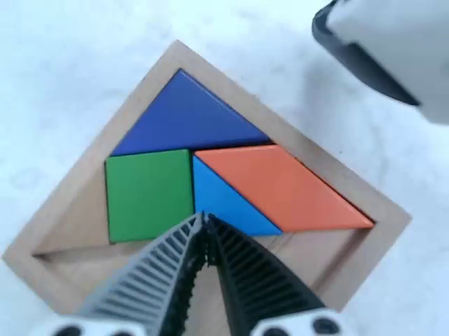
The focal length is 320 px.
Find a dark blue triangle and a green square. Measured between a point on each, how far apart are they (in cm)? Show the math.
Dark blue triangle: at (186, 113), depth ≈ 13.0 cm
Green square: at (149, 197), depth ≈ 12.7 cm
Offset in the image plane ≈ 3.7 cm
Depth offset = 13.0 - 12.7 = 0.3 cm
Straight-line distance = √(offset in the image plane² + depth offset²) = √(3.7² + 0.3²) = 3.7 cm
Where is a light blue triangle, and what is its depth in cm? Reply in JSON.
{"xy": [224, 203], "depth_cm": 12.4}
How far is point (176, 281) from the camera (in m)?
0.089
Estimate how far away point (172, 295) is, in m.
0.084
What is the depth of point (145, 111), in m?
0.132
